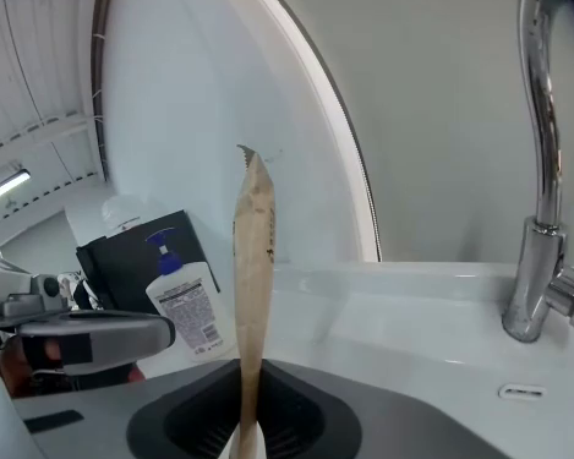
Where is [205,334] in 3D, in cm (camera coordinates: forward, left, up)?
(21.0, 11.0, -14.3)

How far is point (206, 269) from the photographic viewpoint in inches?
8.80

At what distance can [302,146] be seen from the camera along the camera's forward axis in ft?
0.916

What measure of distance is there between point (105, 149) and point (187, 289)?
2.860m

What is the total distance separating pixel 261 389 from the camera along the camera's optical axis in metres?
0.073

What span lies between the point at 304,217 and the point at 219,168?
0.239 meters

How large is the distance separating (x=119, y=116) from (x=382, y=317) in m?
1.571

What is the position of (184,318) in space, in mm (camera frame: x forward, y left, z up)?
(199, 133, -115)

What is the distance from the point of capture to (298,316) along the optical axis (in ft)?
0.869

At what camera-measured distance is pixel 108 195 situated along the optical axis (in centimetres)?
226.1

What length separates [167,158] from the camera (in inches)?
22.68

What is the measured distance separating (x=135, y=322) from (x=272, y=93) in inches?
13.29

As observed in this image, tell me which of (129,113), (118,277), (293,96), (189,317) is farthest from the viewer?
(129,113)

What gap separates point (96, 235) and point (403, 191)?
12.111 feet

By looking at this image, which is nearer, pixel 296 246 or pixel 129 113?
pixel 296 246

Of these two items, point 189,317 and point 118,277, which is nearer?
point 189,317

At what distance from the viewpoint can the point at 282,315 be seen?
279 mm

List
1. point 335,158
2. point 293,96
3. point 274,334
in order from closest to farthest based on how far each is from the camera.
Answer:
point 274,334 < point 293,96 < point 335,158

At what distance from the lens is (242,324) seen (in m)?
0.085

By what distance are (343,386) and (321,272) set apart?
0.796ft

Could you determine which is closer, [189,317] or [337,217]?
[189,317]

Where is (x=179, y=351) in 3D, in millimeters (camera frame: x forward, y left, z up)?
(232, 177, -202)

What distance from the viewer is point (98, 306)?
13.91 inches
